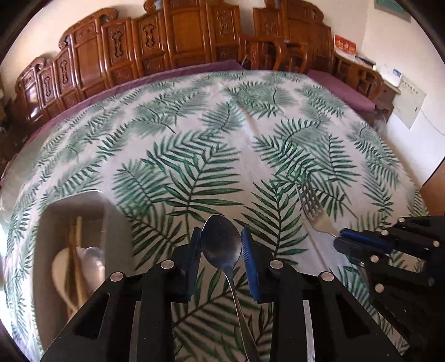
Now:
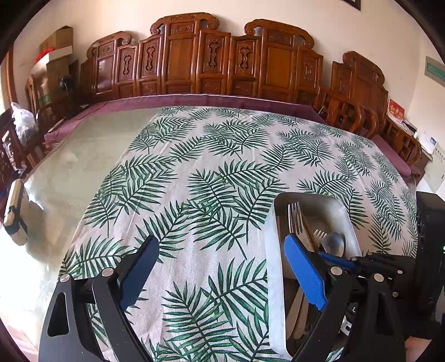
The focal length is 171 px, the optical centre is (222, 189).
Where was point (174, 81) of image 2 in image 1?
[89, 84]
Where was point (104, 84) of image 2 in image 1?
[35, 111]
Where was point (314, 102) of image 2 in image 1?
[238, 54]
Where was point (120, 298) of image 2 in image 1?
on the gripper
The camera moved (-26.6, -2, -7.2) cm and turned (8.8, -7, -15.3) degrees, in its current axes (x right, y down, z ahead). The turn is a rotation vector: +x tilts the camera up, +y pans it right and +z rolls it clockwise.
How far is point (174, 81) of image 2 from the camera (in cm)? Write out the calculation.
In image 1: (89, 84)
Lens distortion: too large to triangulate
Estimated depth ~ 102.5 cm
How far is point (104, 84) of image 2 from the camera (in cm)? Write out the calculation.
In image 1: (35, 111)
Lens distortion: too large to triangulate
Estimated depth ~ 99.8 cm
